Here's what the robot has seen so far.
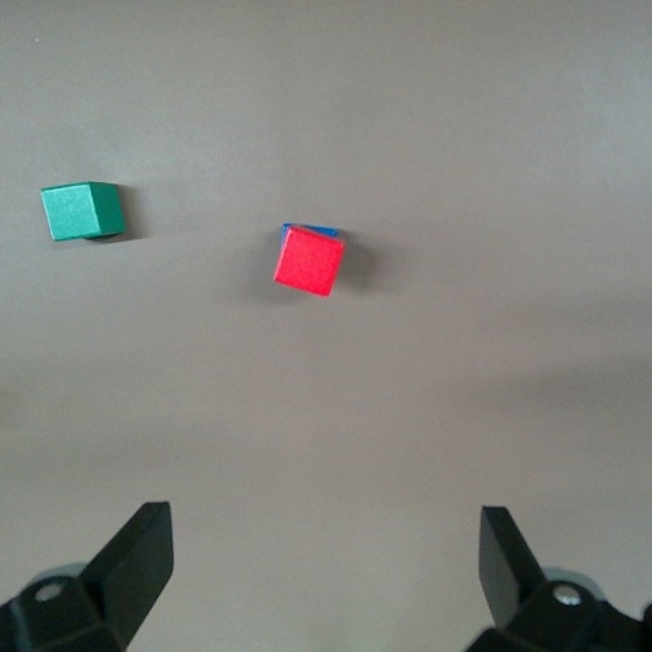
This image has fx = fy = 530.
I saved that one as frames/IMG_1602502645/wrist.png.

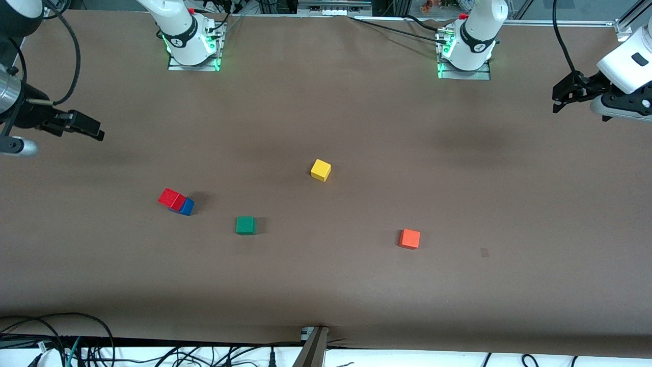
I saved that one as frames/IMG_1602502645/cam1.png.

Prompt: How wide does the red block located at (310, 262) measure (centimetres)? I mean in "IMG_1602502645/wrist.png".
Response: 5.2

